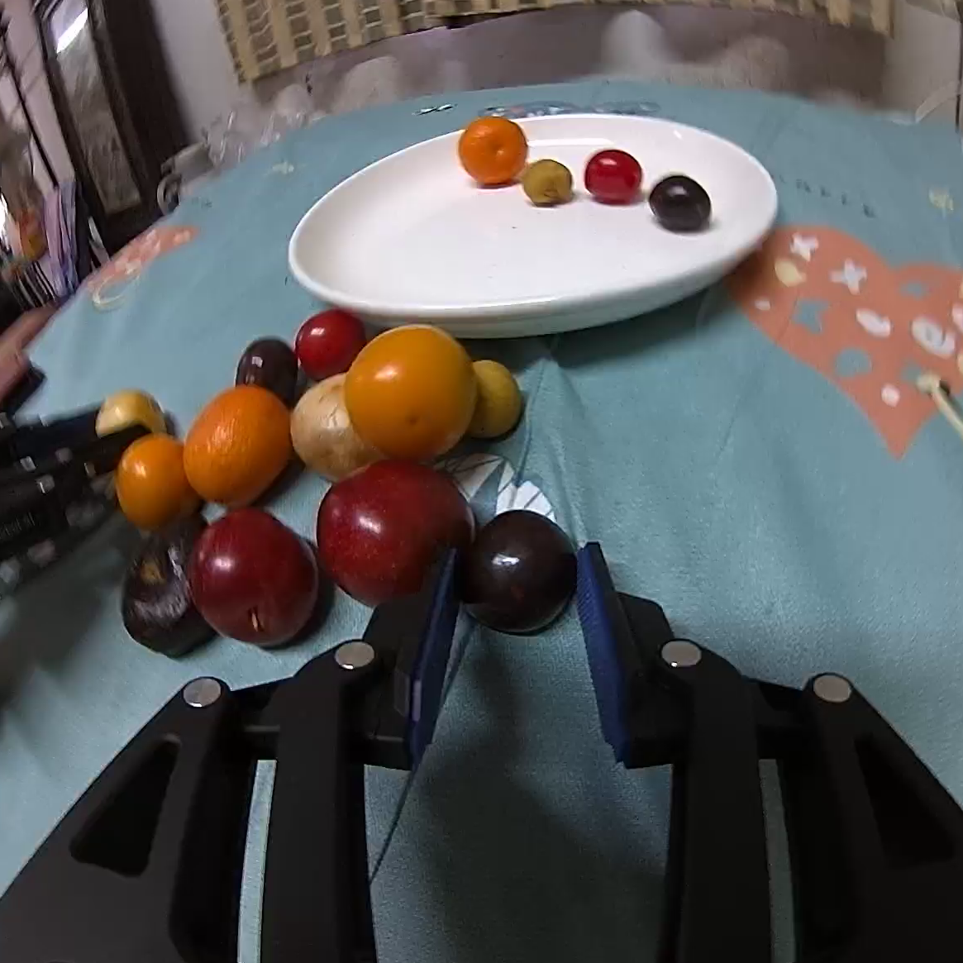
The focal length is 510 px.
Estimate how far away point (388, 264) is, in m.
0.26
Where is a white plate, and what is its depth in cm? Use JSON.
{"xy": [407, 243], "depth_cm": 27.1}
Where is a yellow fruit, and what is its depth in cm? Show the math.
Pixel: (498, 407)
Edges: (493, 437), (499, 363)
Size in the image = sqrt((499 - 493)^2 + (437 - 363)^2) = 74 px
True size: about 2.4 cm
Distance = focal length * true size / size in the image = 510 * 2.4 / 74 = 16.5 cm
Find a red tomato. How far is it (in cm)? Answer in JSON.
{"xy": [613, 176], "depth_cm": 25.1}
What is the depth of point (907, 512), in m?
0.12
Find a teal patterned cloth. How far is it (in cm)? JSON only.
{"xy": [921, 583], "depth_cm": 10.7}
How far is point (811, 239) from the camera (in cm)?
21.6
